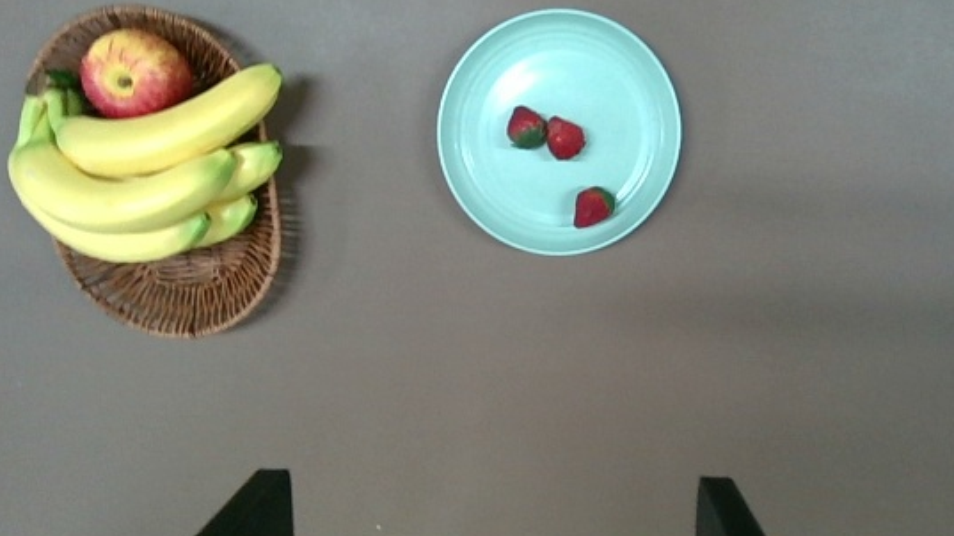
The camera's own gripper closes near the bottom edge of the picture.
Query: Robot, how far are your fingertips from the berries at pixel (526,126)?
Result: About 422 mm from the berries at pixel (526,126).
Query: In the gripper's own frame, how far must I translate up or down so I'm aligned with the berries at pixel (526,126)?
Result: It's 131 mm up in the gripper's frame.
